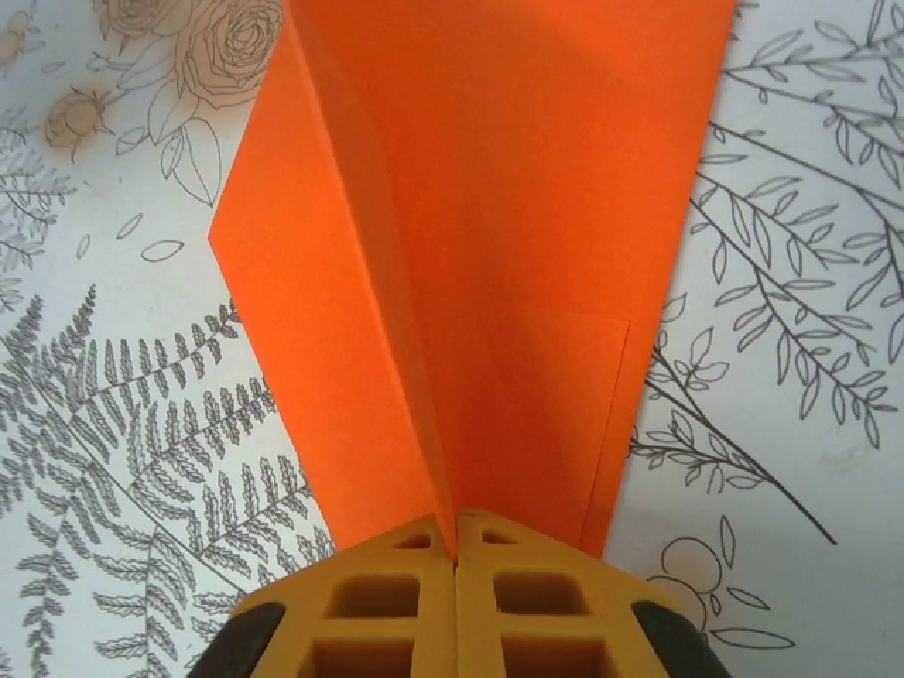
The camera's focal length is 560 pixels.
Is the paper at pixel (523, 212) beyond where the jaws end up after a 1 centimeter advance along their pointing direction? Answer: yep
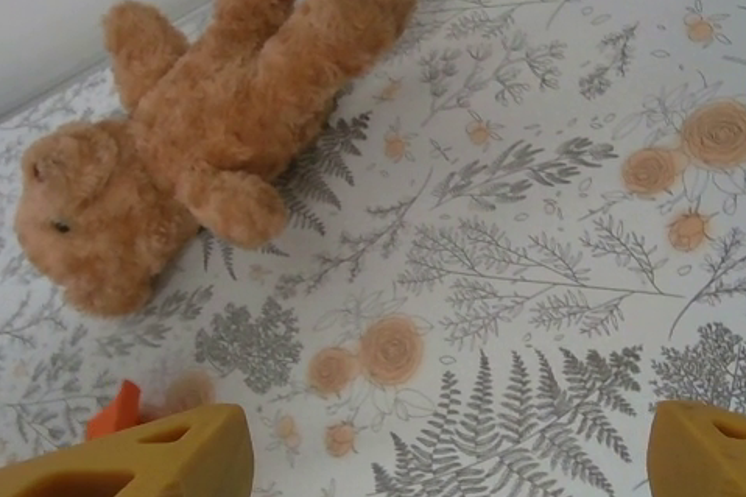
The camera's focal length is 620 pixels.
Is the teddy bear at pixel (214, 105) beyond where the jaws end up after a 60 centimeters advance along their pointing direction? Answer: nope
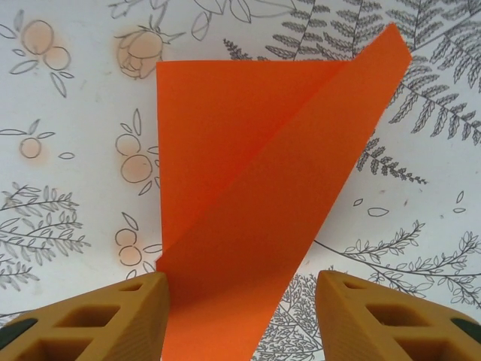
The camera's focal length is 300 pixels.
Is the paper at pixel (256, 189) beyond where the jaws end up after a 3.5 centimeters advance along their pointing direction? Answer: nope
